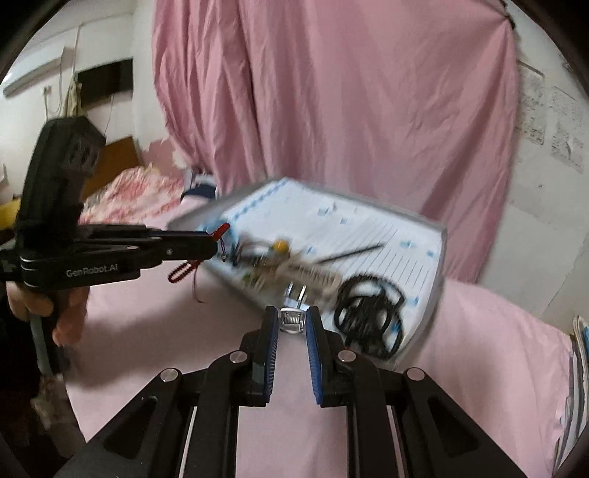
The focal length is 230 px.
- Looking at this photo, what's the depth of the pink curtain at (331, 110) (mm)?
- Looks like 678 millimeters.
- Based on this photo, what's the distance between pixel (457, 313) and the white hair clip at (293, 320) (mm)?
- Best guess: 190 millimeters.
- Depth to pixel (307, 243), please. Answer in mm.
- 302 millimeters or so.
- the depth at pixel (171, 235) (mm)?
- The depth is 151 millimeters.
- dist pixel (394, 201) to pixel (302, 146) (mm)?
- Around 408 millimeters, point to point.
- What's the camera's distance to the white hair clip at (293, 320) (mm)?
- Approximately 125 millimeters.
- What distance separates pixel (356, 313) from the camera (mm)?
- Around 191 millimeters.
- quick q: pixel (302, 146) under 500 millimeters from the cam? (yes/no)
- No.
